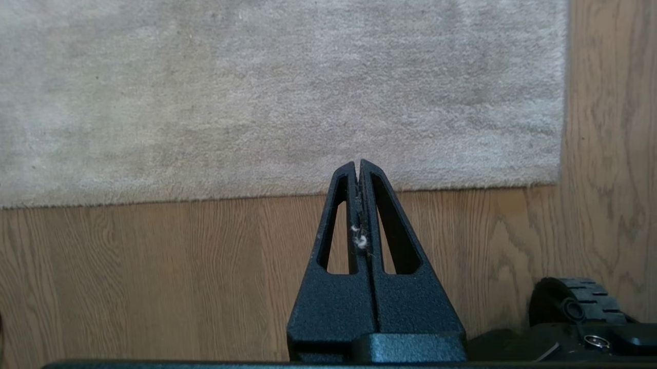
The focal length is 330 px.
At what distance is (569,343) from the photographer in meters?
0.35

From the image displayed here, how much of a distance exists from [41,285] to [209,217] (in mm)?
352

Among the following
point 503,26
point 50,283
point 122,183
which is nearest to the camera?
point 503,26

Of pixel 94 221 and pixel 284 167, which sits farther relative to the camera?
pixel 94 221

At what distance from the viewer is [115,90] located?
536mm

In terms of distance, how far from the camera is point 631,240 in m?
0.53

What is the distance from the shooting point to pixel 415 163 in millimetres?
525

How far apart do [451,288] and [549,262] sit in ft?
0.54

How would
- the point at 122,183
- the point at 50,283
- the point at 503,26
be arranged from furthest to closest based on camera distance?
the point at 50,283
the point at 122,183
the point at 503,26

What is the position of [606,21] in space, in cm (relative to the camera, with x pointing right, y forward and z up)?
(41.8, 49.3, 25.6)

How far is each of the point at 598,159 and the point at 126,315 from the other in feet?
2.78

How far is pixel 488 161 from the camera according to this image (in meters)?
0.51

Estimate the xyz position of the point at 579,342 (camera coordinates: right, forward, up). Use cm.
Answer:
(26.9, 35.2, -16.2)

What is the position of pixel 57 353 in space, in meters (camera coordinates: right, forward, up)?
(-0.503, 0.615, -0.302)

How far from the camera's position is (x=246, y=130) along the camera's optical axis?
0.54m

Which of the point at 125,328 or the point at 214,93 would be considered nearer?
the point at 214,93

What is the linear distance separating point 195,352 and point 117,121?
0.43 m

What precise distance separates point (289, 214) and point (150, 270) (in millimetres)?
274

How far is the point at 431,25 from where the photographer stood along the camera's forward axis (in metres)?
0.50

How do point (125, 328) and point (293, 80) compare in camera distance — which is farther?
point (125, 328)

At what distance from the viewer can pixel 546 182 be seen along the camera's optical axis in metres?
0.52

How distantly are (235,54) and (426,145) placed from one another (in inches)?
13.06

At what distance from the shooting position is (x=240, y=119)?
534 mm
